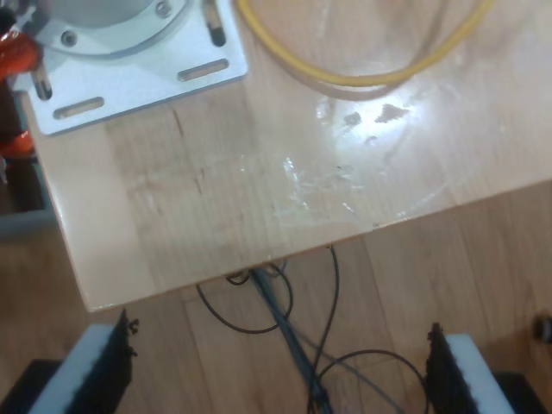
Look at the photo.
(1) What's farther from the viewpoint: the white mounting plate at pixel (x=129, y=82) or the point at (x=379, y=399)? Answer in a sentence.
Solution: Out of the white mounting plate at pixel (x=129, y=82) and the point at (x=379, y=399), the one further from the camera is the point at (x=379, y=399).
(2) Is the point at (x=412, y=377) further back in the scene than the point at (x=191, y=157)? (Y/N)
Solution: Y.
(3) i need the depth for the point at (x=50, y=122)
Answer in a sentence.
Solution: The distance between the lens and the point at (x=50, y=122) is 304 millimetres.
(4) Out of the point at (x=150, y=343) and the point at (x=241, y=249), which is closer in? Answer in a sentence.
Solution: Comparing how far the point at (x=150, y=343) and the point at (x=241, y=249) are from the camera, the nearer is the point at (x=241, y=249).
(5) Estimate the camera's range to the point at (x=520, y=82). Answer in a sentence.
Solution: In camera coordinates, the point at (x=520, y=82) has a depth of 319 millimetres.
